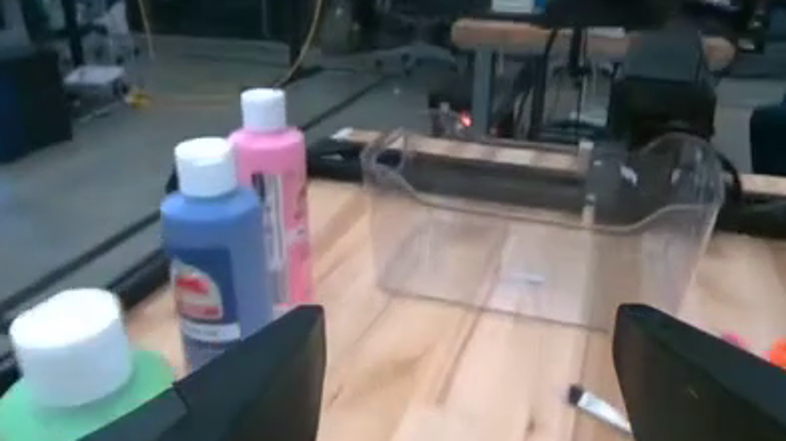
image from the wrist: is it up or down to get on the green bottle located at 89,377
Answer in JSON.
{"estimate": "down"}
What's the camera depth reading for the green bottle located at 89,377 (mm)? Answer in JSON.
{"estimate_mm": 175}
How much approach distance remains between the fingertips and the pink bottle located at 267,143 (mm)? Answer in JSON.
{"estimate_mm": 300}
